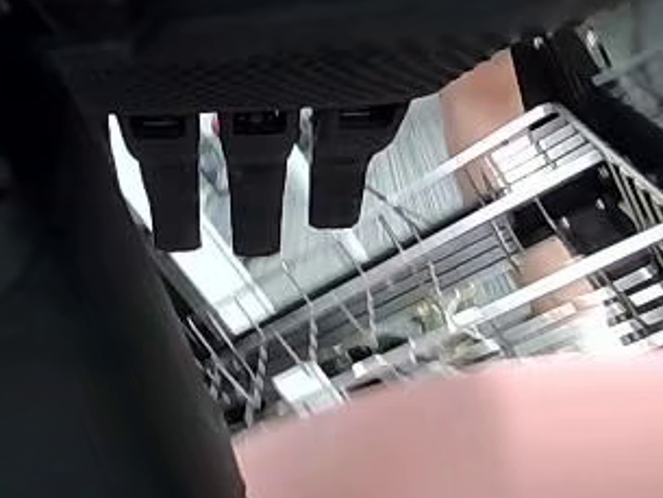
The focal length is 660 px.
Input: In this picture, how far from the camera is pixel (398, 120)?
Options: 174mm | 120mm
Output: 120mm
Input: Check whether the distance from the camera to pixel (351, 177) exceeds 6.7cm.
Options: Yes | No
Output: Yes
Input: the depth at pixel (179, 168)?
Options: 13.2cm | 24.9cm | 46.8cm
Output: 13.2cm
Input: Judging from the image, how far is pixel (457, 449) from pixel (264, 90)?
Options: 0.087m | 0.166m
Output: 0.087m
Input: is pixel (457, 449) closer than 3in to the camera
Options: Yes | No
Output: No
